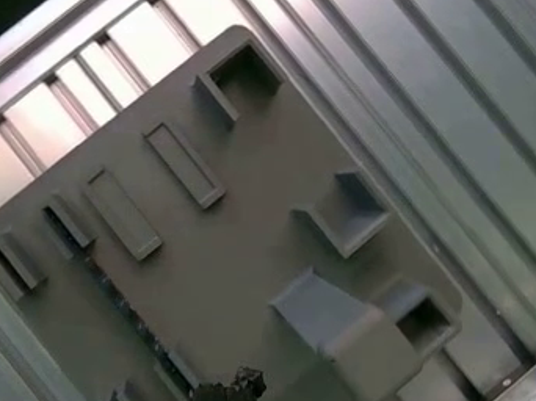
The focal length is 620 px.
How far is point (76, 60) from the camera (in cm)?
37.8
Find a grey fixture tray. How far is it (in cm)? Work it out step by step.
Position in the image: (212, 235)
Edges: (83, 390), (361, 170)
Size in the image = √((361 - 83)² + (390 - 170)²) = 355 px
Actual size ≈ 20.2 cm
Distance from the camera = focal length × actual size / size in the image = 620 × 20.2 / 355 = 35.3 cm
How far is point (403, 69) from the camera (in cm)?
38.0
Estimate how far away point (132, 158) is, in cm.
36.5
